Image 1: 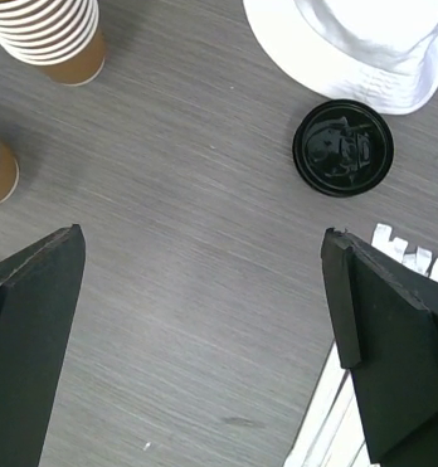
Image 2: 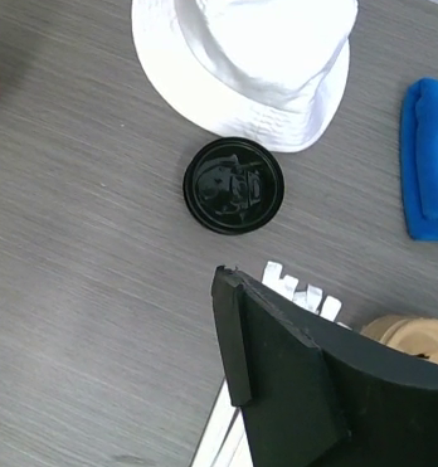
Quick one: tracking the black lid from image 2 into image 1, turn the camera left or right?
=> right
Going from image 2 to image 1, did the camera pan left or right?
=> left
